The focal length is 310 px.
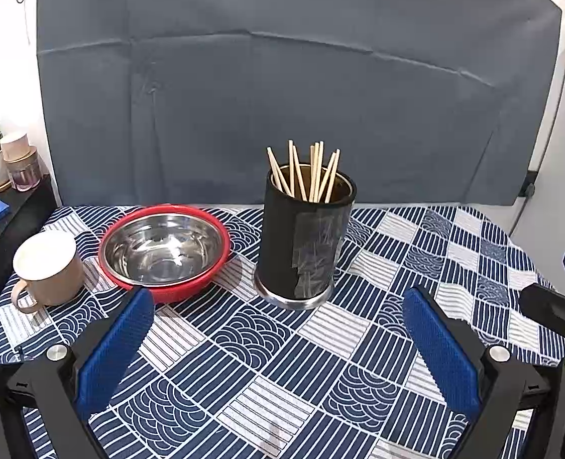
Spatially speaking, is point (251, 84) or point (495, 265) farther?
point (495, 265)

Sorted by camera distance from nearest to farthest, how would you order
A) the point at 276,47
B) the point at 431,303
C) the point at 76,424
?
1. the point at 76,424
2. the point at 431,303
3. the point at 276,47

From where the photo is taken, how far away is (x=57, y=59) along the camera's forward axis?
1.160 ft

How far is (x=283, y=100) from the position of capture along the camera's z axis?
0.478m

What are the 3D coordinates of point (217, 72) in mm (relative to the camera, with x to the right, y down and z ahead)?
(-101, -244, 430)

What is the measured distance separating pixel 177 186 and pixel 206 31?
27.8cm

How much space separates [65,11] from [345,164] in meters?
0.583

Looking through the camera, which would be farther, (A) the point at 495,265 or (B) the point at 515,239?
(B) the point at 515,239

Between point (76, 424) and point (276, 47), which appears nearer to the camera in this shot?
point (76, 424)

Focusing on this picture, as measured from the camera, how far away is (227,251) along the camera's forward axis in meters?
0.393

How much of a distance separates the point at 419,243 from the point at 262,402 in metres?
0.418

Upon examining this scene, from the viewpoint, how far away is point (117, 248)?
383 millimetres

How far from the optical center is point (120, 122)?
1.466 ft

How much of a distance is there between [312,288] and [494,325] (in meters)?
0.310

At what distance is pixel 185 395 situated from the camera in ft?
0.923

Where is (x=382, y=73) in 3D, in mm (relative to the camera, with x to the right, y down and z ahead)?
(178, -271, 472)

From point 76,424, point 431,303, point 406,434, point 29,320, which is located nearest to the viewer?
point 76,424

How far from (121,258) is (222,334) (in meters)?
0.169

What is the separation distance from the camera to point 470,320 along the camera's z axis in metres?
0.398

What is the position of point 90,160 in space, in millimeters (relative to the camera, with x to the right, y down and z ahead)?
(-350, -119, 474)

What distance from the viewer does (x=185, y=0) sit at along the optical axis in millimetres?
351

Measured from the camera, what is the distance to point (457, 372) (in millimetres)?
72

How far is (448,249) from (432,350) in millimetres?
543
